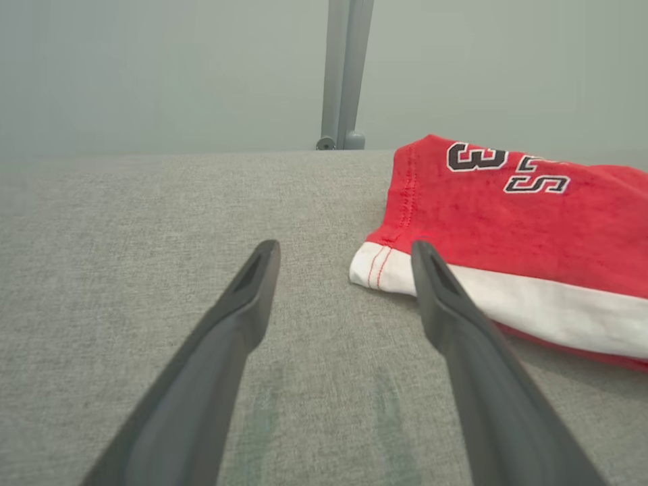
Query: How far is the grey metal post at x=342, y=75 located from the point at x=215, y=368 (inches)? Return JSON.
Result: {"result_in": 22.4}
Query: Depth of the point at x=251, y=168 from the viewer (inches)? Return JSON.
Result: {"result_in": 11.2}
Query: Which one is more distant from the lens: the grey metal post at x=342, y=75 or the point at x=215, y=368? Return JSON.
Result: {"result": "grey metal post at x=342, y=75"}
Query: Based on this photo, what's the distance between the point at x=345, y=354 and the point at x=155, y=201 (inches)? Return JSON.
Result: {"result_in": 6.6}
